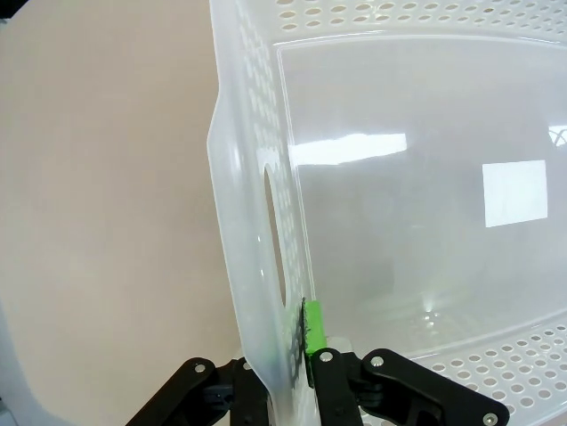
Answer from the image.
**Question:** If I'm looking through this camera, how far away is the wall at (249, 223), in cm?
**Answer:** About 9.2 cm.

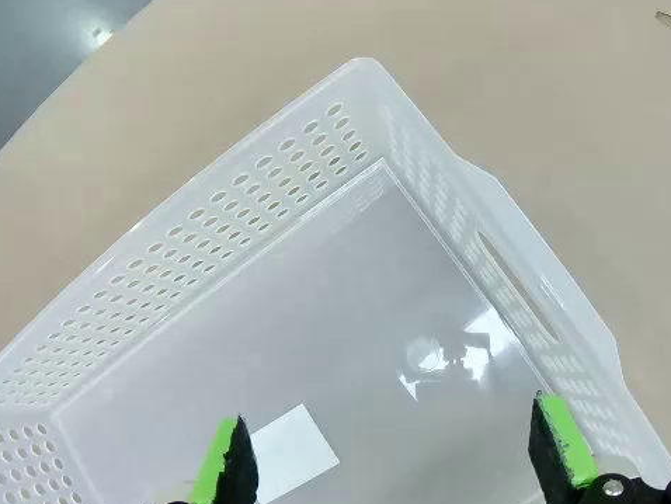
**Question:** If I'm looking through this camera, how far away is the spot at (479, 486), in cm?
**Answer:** About 22.2 cm.

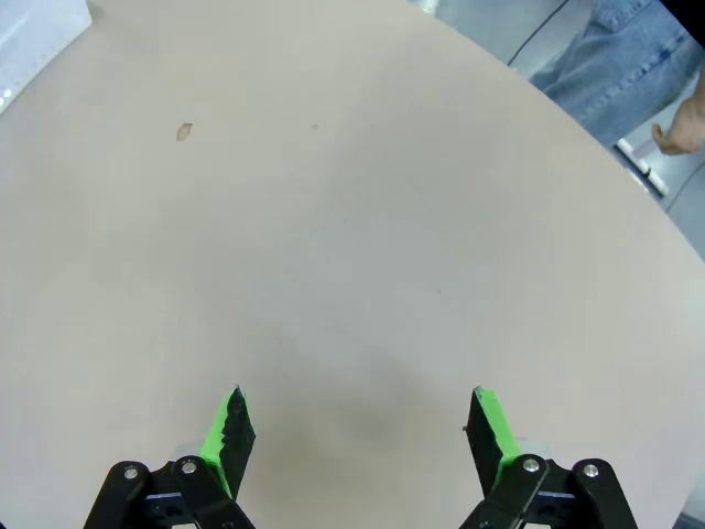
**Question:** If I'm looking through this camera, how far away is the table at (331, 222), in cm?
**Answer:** About 26.8 cm.

